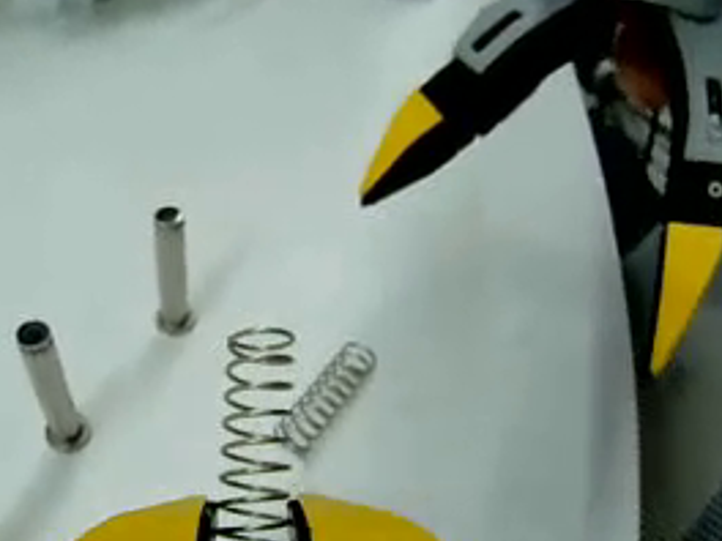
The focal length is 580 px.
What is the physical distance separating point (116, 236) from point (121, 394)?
0.339 ft

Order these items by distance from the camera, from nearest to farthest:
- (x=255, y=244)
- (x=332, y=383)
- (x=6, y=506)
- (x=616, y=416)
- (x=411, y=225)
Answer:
1. (x=6, y=506)
2. (x=332, y=383)
3. (x=616, y=416)
4. (x=255, y=244)
5. (x=411, y=225)

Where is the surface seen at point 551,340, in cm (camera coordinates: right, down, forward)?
(9.7, 3.6, 28.3)

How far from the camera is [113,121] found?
371 mm

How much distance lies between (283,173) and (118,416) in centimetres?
19.3

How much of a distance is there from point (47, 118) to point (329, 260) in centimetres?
24.1

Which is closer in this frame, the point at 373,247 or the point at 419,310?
the point at 419,310

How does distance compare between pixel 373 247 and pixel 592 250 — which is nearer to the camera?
pixel 373 247

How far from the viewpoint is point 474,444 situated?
23.0 centimetres

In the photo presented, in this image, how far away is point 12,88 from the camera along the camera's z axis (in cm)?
39.3

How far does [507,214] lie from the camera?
36.0 centimetres

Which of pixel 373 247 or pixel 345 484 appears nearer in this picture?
pixel 345 484

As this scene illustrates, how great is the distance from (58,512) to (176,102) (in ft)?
1.05

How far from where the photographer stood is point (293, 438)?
210mm

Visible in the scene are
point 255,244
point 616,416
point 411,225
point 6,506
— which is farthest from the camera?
point 411,225

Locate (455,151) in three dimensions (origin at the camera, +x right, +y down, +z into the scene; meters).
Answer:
(0.043, -0.052, 0.252)

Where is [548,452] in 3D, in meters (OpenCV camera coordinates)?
(0.082, 0.077, 0.232)

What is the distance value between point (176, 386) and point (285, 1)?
558mm

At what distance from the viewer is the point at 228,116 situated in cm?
40.0

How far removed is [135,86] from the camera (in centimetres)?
41.7

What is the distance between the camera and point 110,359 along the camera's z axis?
0.746 feet

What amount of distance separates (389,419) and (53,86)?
373mm

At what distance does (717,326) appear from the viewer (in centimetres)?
26.2
